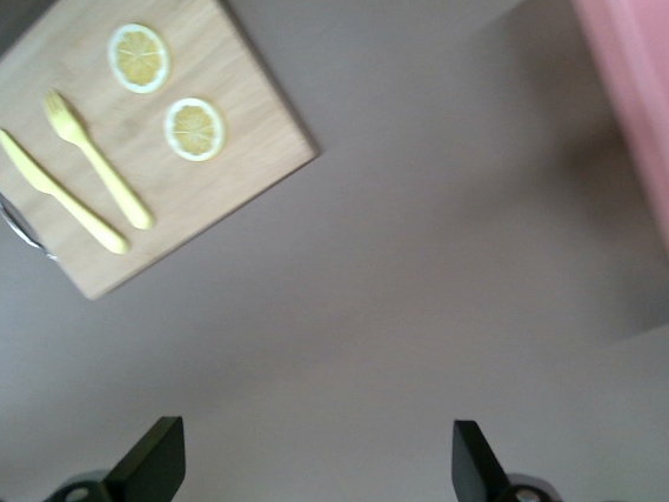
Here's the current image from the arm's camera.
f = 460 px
- quick q: the spot at pixel 533,7 under 20 cm from the cam?
- No.
- Judging by depth only, is the spot at pixel 115,399 nearer to the viewer than the spot at pixel 312,136?
- No.
- Is it the spot at pixel 133,88 or the spot at pixel 512,2 that's closer to the camera?
- The spot at pixel 512,2.
- whats closer to the camera the spot at pixel 12,13 or the spot at pixel 98,497
- The spot at pixel 98,497.
- distance the spot at pixel 533,7 and the spot at pixel 312,136
- Around 21.7 cm.
- Please estimate how far the spot at pixel 115,399 lies from the spot at pixel 512,2.
- Around 65.0 cm.
